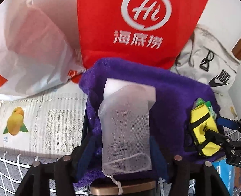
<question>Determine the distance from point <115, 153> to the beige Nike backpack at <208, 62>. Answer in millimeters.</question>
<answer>about 323 mm</answer>
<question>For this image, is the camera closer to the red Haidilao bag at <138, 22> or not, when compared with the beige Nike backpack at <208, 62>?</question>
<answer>yes</answer>
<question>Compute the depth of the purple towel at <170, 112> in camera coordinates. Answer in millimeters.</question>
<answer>about 219 mm</answer>
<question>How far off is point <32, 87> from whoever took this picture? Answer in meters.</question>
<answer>about 0.157 m</answer>
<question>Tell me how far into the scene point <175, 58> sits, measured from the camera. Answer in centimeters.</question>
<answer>about 23.8 cm</answer>
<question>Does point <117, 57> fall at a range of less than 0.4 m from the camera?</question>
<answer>yes</answer>
